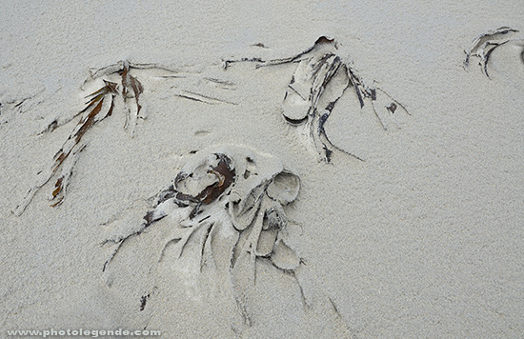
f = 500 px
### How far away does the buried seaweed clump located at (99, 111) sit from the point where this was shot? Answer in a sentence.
From the look of it, the buried seaweed clump located at (99, 111) is 1.8m from the camera.

